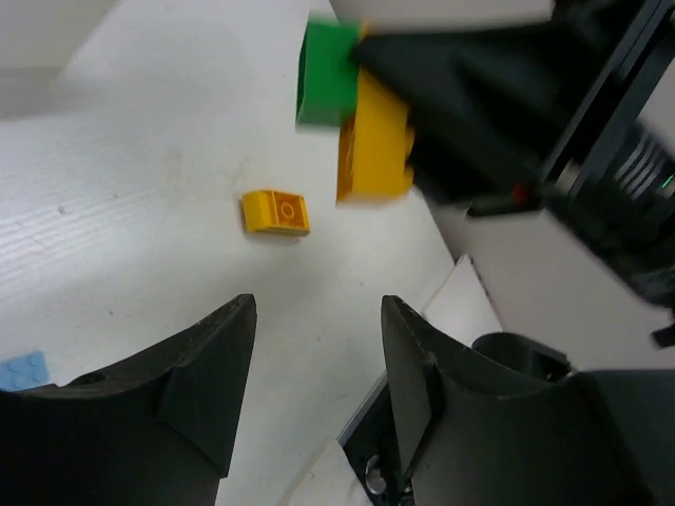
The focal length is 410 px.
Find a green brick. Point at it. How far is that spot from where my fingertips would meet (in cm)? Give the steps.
Where the fingertips would meet: pixel (323, 303), depth ≈ 14.9 cm
Green brick: pixel (327, 71), depth ≈ 15.6 cm
Ahead = object depth − fingertip depth = 15.6 − 14.9 = 0.7 cm
Right of the fingertips ≈ 0.1 cm
Down from the fingertips ≈ -8.7 cm
Total distance = √(ahead² + right² + down²) = √(0.7² + 0.1² + (-8.7)²) = 8.7 cm
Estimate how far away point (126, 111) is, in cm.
27.8
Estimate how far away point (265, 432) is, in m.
0.286
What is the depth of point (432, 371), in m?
0.080
